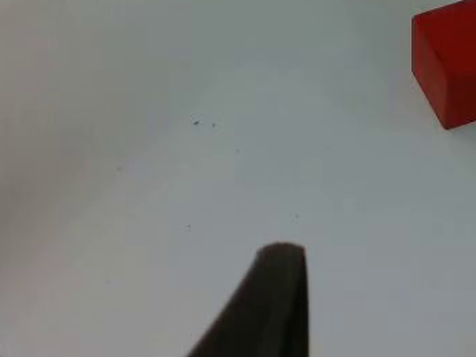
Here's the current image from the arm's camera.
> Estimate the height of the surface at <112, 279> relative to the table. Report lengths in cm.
0.0 cm
